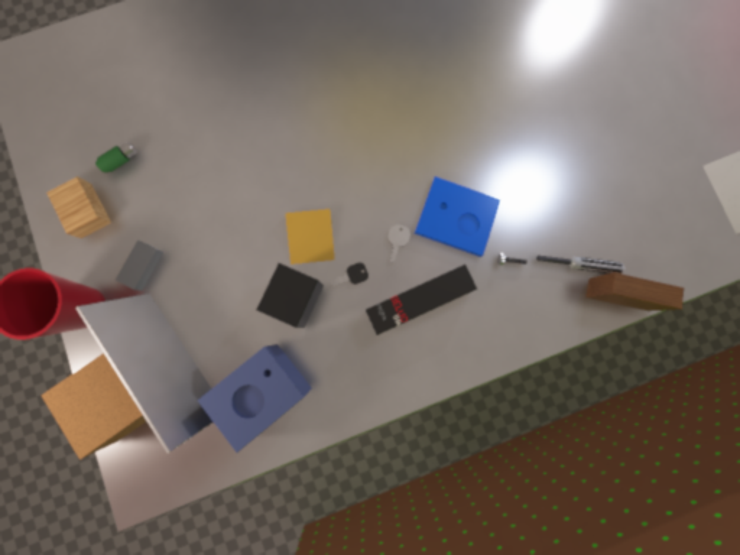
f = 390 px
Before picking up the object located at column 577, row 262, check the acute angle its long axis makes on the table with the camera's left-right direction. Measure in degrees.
7 deg.
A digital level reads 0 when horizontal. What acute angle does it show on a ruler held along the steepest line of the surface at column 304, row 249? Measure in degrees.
9 deg.
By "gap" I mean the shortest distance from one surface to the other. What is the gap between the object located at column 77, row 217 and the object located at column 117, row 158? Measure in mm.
22 mm.
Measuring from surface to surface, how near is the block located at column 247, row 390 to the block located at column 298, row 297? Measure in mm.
29 mm.
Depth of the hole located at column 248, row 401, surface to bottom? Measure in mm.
7 mm.
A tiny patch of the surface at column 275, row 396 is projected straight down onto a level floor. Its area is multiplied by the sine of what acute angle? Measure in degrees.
90 deg.
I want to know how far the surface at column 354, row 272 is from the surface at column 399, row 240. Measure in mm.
65 mm.
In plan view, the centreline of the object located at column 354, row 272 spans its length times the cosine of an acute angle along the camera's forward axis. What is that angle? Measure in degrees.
64 deg.
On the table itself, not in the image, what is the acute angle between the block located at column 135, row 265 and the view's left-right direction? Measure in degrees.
65 deg.
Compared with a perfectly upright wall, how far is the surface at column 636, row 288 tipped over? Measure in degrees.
90 deg.
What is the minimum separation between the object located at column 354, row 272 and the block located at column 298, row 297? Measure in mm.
8 mm.
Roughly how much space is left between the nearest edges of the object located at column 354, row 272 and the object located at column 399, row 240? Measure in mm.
29 mm.
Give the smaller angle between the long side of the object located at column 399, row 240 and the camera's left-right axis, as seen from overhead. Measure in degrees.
73 deg.
